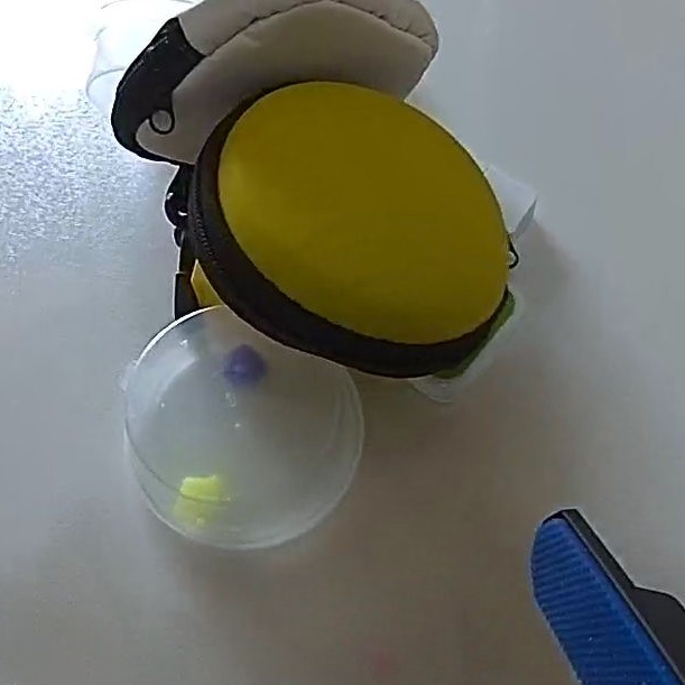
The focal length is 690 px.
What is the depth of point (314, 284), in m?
0.134
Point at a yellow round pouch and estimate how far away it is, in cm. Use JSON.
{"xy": [349, 230], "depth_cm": 13.9}
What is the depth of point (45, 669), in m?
0.152
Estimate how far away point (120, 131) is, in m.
0.169
